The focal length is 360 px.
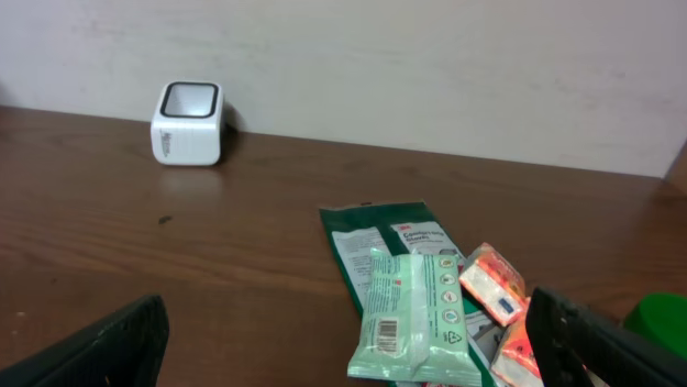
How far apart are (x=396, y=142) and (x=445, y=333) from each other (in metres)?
0.416

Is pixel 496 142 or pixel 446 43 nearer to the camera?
pixel 446 43

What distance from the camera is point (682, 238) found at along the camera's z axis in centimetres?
46.0

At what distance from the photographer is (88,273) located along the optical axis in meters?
0.312

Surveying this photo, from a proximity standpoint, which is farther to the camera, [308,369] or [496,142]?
[496,142]

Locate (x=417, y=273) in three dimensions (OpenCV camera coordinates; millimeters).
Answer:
(62, 67, 301)

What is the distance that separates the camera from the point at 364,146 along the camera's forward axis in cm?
61.0

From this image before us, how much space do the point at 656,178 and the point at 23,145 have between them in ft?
3.293

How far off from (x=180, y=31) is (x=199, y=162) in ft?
0.712

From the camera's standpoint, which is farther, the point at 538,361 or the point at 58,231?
the point at 58,231

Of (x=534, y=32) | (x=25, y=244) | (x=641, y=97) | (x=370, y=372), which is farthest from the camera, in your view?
(x=641, y=97)

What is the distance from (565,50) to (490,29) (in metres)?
0.119

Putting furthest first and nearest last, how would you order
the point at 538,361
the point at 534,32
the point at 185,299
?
the point at 534,32, the point at 185,299, the point at 538,361

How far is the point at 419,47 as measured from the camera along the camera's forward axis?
53.7cm

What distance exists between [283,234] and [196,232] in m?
0.091

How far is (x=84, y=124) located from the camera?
57.6 centimetres

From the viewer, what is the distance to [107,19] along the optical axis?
21.10 inches

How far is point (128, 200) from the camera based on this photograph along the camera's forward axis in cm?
41.1

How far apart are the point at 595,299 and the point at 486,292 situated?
0.159m

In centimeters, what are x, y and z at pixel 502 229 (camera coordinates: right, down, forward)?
(19.5, 4.4, 43.7)

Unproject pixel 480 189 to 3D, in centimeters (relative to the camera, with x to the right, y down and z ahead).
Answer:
(19.9, -0.6, 51.8)

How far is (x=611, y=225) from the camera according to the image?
18.50 inches

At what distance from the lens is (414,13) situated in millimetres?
513
